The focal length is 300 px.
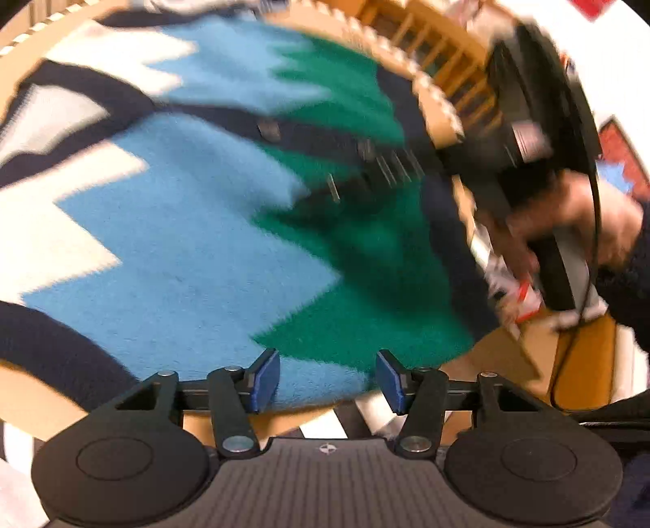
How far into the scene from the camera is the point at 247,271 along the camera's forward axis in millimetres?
194

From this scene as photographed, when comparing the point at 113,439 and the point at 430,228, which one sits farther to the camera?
the point at 430,228

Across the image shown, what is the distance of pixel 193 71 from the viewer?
242mm

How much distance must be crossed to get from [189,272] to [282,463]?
0.151 metres

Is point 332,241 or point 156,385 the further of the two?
point 332,241

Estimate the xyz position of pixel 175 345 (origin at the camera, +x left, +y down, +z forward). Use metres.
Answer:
(0.088, 0.038, 0.156)

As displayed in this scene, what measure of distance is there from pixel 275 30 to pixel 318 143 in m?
0.266

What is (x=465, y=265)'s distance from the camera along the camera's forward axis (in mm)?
283

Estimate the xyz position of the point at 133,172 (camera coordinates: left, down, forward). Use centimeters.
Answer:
(14.6, -8.1, 18.2)

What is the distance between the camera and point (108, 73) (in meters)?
0.199

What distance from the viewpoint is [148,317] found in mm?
155

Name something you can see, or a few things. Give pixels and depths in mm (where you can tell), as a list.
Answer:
- knitted cardigan (195, 244): 185 mm
- round wooden table (24, 402)

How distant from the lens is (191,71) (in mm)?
241

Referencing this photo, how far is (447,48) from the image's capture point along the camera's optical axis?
2.036ft

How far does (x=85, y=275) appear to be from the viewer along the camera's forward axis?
14.5 centimetres

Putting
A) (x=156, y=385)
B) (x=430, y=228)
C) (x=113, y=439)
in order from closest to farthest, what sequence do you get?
1. (x=113, y=439)
2. (x=156, y=385)
3. (x=430, y=228)

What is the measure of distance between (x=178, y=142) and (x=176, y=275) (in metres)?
0.112

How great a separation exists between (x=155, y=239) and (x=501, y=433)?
20.4 centimetres
